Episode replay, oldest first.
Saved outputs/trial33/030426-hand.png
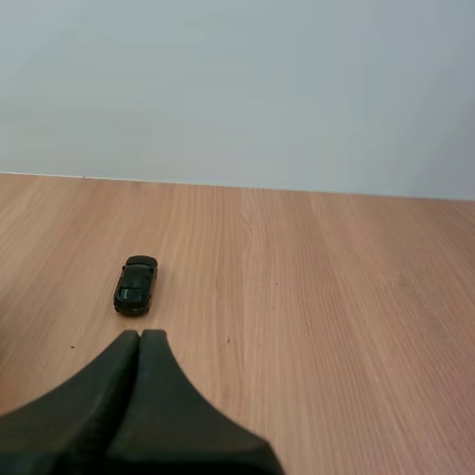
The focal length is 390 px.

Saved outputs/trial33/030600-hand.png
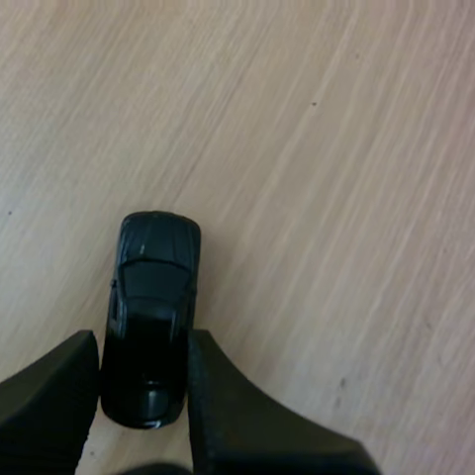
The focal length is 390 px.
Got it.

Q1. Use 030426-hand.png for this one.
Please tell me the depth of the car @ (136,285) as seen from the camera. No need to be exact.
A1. 299 mm.

